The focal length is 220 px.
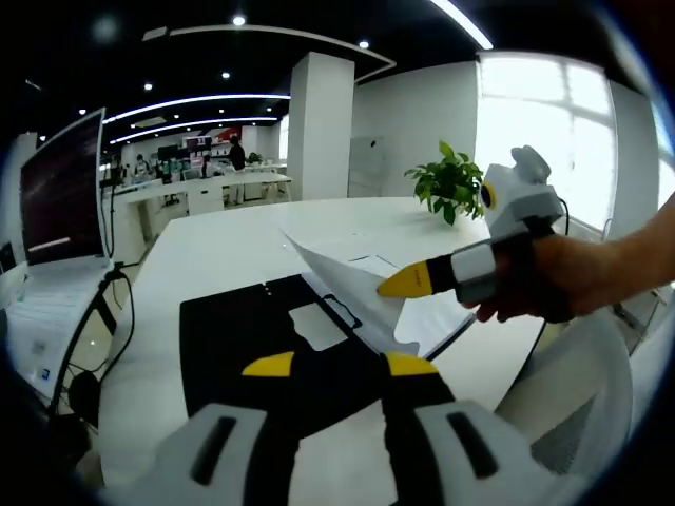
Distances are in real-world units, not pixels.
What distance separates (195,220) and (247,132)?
6714 mm

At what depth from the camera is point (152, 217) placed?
2.39 metres

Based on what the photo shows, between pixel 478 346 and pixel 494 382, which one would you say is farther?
pixel 478 346

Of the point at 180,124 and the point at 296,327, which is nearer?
the point at 296,327

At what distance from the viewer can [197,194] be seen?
1.92m

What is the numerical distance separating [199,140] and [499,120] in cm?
539.3

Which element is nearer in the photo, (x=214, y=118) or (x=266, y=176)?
(x=266, y=176)

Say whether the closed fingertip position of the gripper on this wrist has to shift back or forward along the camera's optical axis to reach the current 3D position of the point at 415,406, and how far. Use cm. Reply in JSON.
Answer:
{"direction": "back", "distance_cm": 5.3}

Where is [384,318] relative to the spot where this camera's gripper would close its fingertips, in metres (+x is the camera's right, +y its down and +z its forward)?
(0.039, 0.004, 0.086)

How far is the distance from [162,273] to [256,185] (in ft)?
15.20

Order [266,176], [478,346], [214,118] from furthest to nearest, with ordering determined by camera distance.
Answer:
[214,118] > [266,176] > [478,346]

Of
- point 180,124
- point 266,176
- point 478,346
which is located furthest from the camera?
point 180,124

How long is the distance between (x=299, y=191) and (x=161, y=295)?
2.79m

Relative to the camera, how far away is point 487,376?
0.24 meters

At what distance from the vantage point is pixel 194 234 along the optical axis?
27.18 inches

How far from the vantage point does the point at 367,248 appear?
25.53 inches

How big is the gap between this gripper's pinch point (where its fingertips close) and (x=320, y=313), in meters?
0.27

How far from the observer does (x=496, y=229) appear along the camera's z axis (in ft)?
0.55

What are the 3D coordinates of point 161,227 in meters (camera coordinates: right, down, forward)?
(-3.023, -0.438, 2.859)

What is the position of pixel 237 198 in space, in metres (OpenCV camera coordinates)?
(-2.187, -1.162, 4.306)

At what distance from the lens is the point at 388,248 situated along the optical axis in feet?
2.16

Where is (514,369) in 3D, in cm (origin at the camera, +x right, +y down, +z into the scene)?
(28.1, 18.8, 23.7)

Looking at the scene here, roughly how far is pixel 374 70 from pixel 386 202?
10.883ft

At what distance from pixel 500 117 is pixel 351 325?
274.8cm

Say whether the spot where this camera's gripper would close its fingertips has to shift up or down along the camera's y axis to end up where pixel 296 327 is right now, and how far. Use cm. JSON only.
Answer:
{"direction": "down", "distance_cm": 6.1}

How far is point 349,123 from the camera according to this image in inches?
111.73

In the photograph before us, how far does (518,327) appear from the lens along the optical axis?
32.5 centimetres
